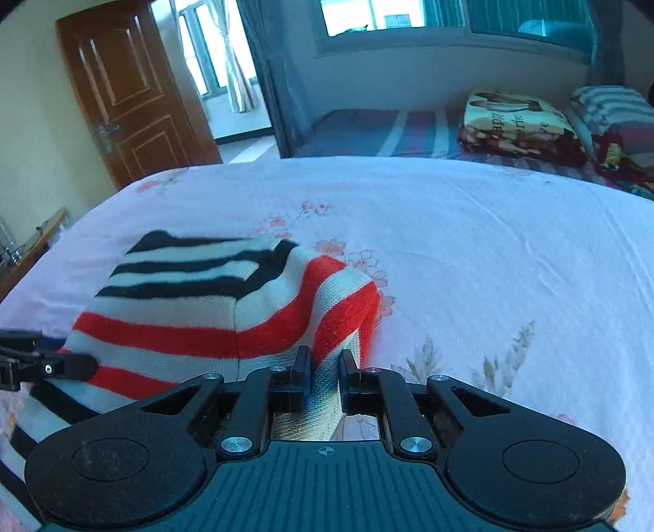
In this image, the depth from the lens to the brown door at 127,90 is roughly 138.0 centimetres.
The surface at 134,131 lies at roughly 154.7 centimetres from the camera.
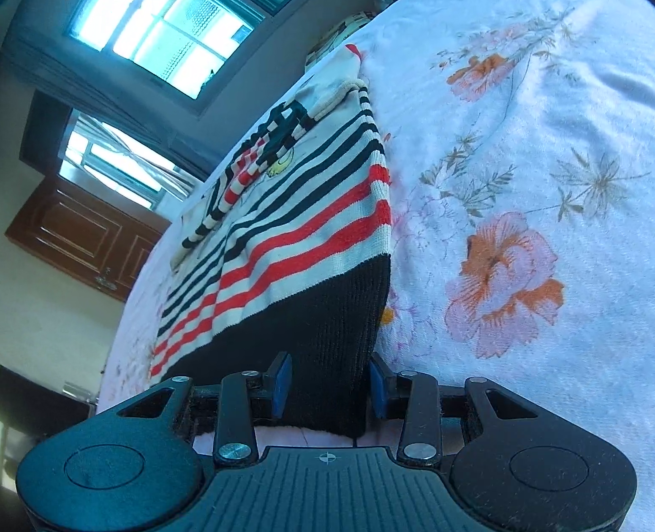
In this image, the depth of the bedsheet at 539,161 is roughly 13.4 centimetres.
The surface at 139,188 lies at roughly 369.3 centimetres from the camera.
